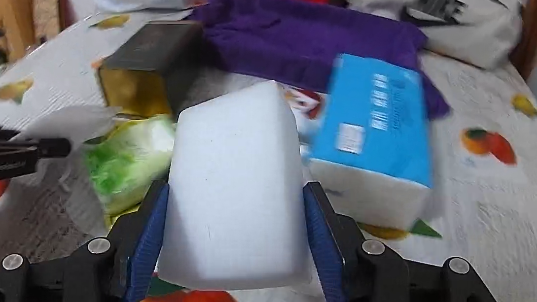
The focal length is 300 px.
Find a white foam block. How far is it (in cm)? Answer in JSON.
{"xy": [234, 225], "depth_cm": 9.9}
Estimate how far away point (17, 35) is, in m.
0.82
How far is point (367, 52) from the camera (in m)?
0.40
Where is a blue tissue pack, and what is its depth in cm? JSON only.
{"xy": [371, 148], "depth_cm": 18.7}
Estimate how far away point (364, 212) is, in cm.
19.6
